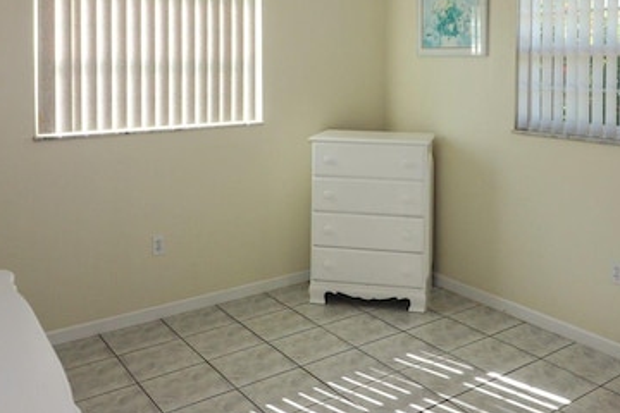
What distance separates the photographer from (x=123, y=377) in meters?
3.45

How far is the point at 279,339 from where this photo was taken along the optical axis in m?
3.84

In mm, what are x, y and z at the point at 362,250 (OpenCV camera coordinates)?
(337, 278, 4262)

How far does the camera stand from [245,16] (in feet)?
14.2

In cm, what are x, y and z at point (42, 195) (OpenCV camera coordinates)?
(-140, -6, 377)

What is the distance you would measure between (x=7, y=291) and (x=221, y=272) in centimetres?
216

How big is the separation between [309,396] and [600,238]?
174 centimetres

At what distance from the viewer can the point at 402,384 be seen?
3.26m

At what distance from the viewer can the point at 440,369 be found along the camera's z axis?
3416 millimetres

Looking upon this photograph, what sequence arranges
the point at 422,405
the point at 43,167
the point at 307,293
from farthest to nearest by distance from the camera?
the point at 307,293 → the point at 43,167 → the point at 422,405

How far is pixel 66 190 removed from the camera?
12.6 ft

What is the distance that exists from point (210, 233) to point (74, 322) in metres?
0.93

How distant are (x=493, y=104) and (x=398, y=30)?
42.5 inches

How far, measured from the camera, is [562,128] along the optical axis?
363 centimetres

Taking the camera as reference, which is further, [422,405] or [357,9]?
[357,9]

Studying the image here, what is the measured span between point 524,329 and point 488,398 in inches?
36.0

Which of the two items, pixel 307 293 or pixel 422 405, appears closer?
pixel 422 405

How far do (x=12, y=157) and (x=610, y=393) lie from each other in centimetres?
320

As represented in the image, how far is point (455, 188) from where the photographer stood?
4427mm

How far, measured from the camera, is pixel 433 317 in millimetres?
4112

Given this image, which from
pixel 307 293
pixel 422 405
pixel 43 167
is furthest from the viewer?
pixel 307 293

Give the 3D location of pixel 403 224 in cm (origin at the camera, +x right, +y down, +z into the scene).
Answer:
(59, 11, 415)

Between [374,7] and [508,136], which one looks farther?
[374,7]
